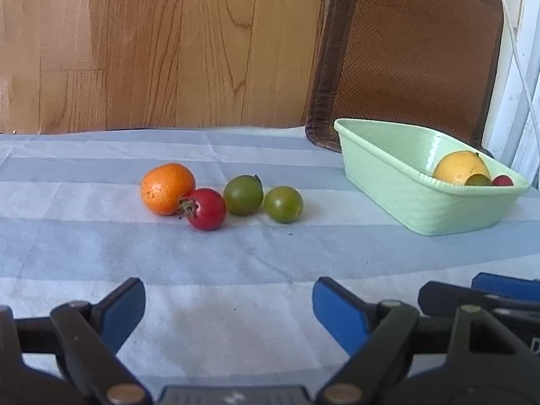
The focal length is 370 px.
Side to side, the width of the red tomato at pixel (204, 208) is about 2.8 cm.
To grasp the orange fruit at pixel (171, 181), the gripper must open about 3.8 cm.
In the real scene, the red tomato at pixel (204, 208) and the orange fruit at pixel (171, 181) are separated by 2.9 cm, point to point.
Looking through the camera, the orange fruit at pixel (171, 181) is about 24.4 cm away.
